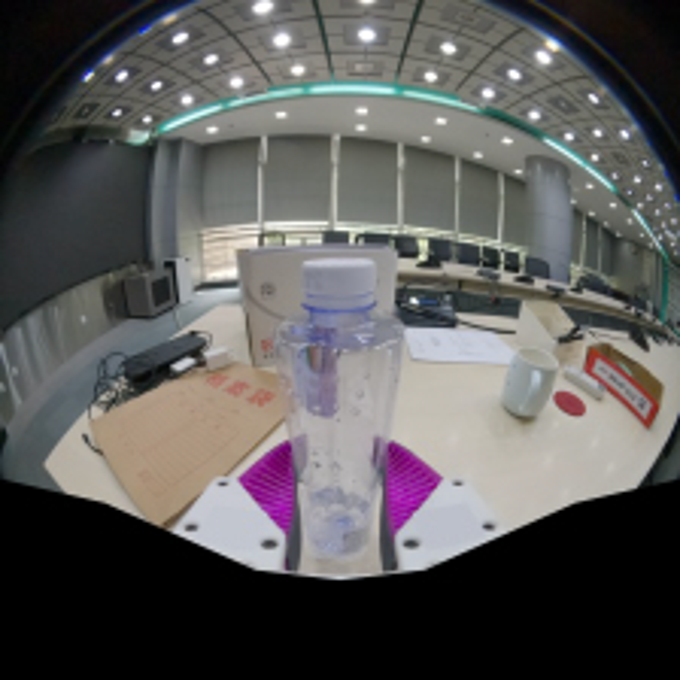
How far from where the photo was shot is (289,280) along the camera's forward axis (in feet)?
1.547

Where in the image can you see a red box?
(626, 377)

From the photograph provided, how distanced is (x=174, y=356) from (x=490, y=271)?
7.499 ft

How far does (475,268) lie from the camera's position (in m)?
2.324

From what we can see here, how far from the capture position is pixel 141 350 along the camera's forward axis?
85.91 inches

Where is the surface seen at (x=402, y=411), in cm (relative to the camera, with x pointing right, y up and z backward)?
(9.4, -11.3, -39.3)

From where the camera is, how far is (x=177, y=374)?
44.3cm

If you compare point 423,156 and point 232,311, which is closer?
point 232,311

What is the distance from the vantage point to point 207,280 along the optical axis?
15.804 feet

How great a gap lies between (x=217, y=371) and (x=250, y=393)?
0.111 metres

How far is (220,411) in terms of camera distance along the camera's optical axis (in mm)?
368

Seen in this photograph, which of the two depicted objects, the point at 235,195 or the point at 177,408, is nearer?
the point at 177,408

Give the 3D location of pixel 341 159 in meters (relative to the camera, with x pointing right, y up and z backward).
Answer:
(-0.004, 3.512, -4.338)

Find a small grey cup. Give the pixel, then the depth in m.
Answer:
(532, 380), 0.322 m

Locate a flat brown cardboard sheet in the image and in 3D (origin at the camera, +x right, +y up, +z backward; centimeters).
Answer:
[189, 426], at (-22.2, -12.8, -32.5)

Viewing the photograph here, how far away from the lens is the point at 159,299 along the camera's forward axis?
10.255ft

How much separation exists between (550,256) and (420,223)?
2.777m

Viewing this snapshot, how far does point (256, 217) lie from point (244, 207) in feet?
1.053

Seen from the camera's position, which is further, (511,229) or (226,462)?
(511,229)

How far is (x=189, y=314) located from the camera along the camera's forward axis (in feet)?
10.971

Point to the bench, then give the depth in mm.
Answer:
[502,456], 285 mm
